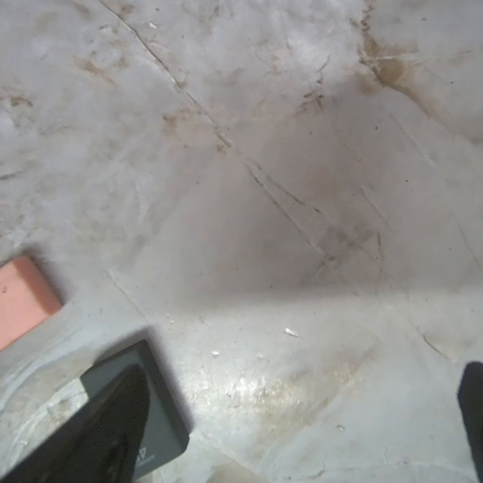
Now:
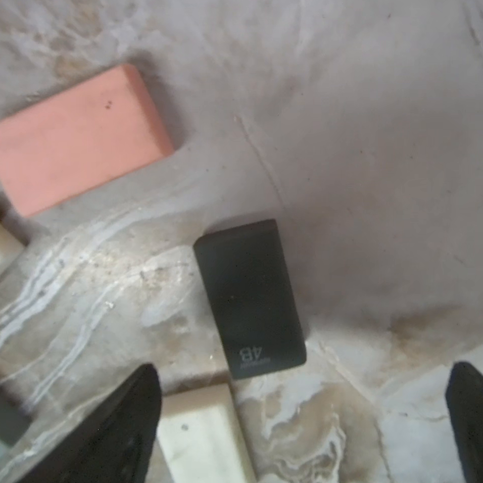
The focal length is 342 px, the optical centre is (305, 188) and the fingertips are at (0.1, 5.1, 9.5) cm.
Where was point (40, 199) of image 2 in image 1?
out of view
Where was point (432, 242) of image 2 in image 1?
[270, 327]
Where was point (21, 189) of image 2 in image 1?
out of view
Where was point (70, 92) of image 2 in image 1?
out of view
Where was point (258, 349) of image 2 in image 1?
[143, 449]
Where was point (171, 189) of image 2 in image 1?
[63, 336]
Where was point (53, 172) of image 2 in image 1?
out of view
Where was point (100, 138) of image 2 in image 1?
[0, 314]
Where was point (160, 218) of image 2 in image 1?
[58, 360]
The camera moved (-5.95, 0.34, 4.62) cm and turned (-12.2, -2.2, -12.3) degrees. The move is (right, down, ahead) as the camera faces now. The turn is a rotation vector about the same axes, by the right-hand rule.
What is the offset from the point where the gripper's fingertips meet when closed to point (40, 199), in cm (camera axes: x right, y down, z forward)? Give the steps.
In image 1: out of view, so can't triangulate
Estimated depth ≈ 9.5 cm
Right of the camera = (x − centre x) × depth ÷ focal length = (40 − 305) × 9.5 ÷ 342 = -7.4 cm
Down from the camera = (y − centre y) × depth ÷ focal length = (199 − 188) × 9.5 ÷ 342 = 0.3 cm
From the fingertips = (right, down, depth) − fingertips = (-7.4, 0.3, 9.5) − (0.1, 5.1, 9.5) = (-7.5, -4.8, 0.0) cm
Would closing now pinch that exact spot? no
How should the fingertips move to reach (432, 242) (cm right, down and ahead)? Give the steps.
In image 1: (270, 327)
Lens distortion: small
Without the rotation = (270, 327) rotated by (12.2, 2.2, 12.3) degrees = (265, 239)
Shift in x = 265 − 432 = -167 px
Pixels from centre = 265 − 305 = -40 px
Depth = (focal length × move right − pixels from centre × move ahead) ÷ shift = (342 × (-5.95) − (-40) × 4.62) ÷ (-167) = (-2034.9 − (-184.8)) ÷ (-167) = -1850.1 ÷ (-167) = 11.1 cm
Right of the camera = (x − centre x) × depth ÷ focal length = (432 − 305) × 11.1 ÷ 342 = 4.1 cm
Down from the camera = (y − centre y) × depth ÷ focal length = (242 − 188) × 11.1 ÷ 342 = 1.8 cm
From the fingertips = (right, down, depth) − fingertips = (4.1, 1.8, 11.1) − (0.1, 5.1, 9.5) = (4.0, -3.3, 1.6) cm
Would closing now pinch that exact spot? no
